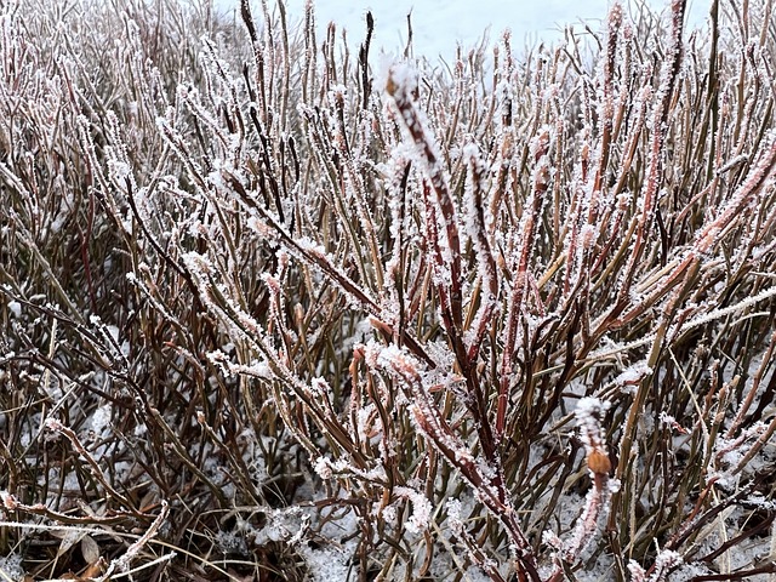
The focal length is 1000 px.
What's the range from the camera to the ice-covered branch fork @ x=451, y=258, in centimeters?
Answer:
33.2 cm
